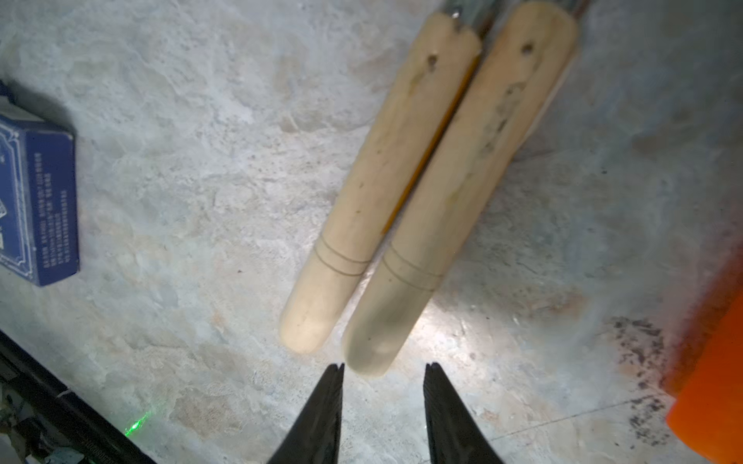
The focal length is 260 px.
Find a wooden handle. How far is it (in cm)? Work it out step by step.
Position in the image: (507, 97)
Edges: (425, 171), (484, 204)
Span in pixels = √((484 − 425)² + (204 − 171)²) = 68 px
Real span ≈ 2.1 cm
Depth = focal length × real span ÷ span in pixels = 260 × 2.1 ÷ 68 = 8.0 cm
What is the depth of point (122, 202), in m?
0.15
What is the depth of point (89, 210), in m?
0.16
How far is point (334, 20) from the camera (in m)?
0.10
